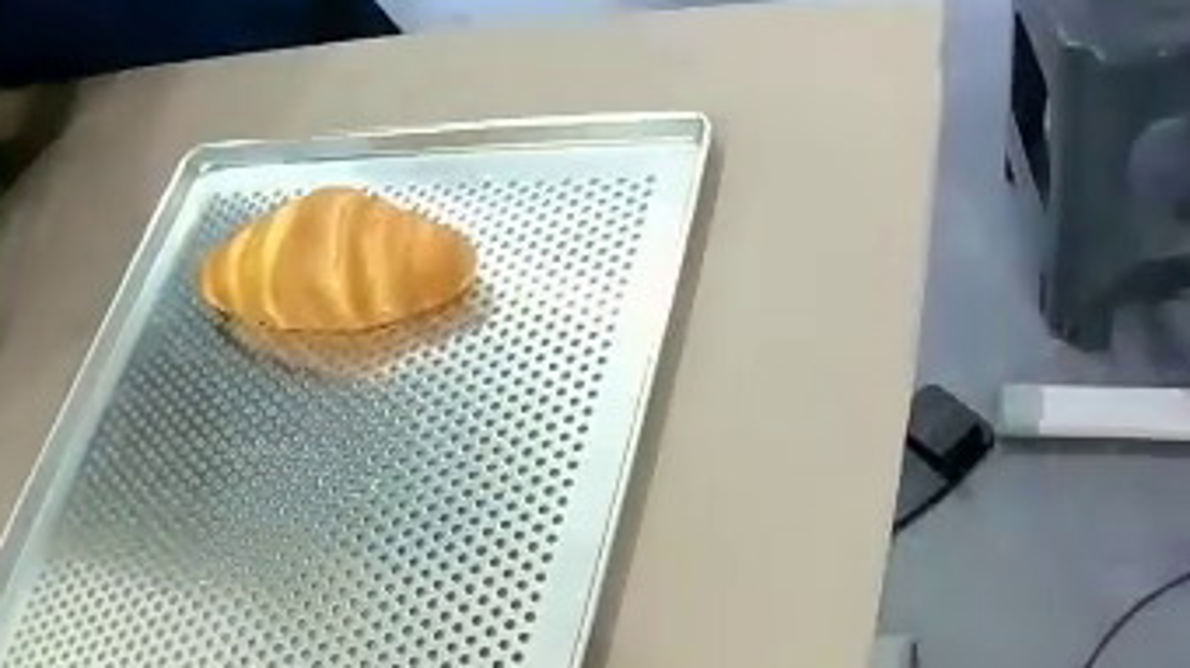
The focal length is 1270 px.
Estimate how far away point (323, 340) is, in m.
0.592
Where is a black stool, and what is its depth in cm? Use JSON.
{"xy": [1142, 99], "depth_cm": 106.3}
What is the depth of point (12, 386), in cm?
67.4
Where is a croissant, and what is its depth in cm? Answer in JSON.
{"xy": [327, 260], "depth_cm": 55.9}
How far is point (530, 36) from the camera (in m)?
0.653
